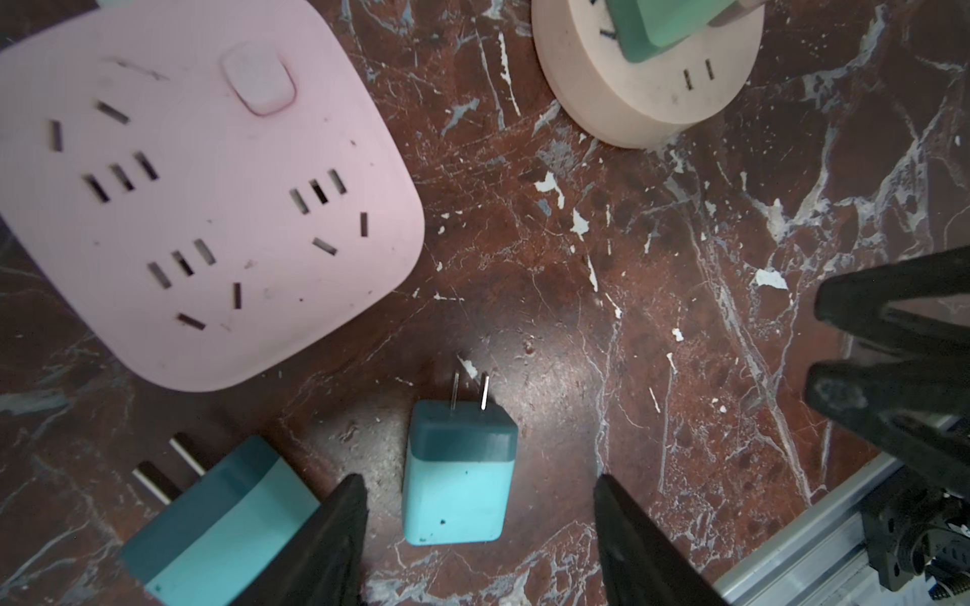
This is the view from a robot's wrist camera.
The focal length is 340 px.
How far must the end effector move forward until its tips are level with the pink rounded-square power strip? Answer in meters. Reply in plain English.
=> 0.04 metres.
To get the tool pointing straight at the pink rounded-square power strip, which way do I go and by how much? Answer in meters. Reply in plain English.
=> It needs 0.08 metres to the left and 0.06 metres up.
